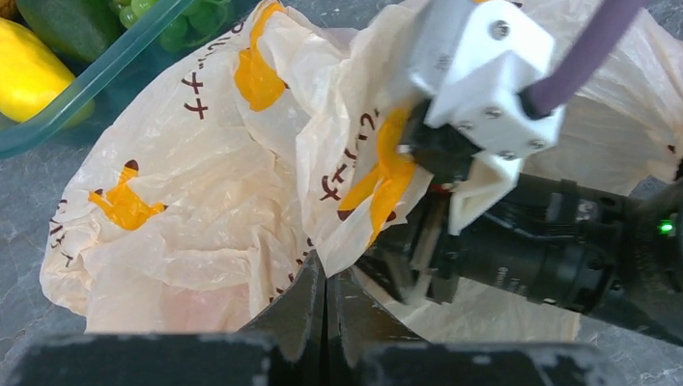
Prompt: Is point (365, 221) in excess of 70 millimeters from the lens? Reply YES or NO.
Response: YES

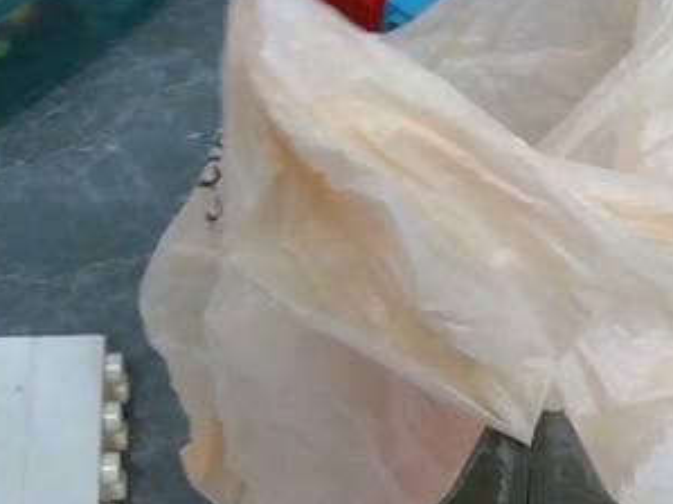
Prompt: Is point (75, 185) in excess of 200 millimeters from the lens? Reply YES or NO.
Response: YES

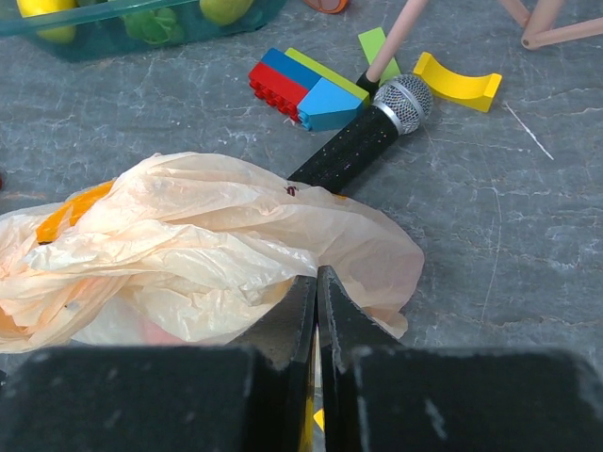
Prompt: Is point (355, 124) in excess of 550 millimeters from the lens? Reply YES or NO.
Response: NO

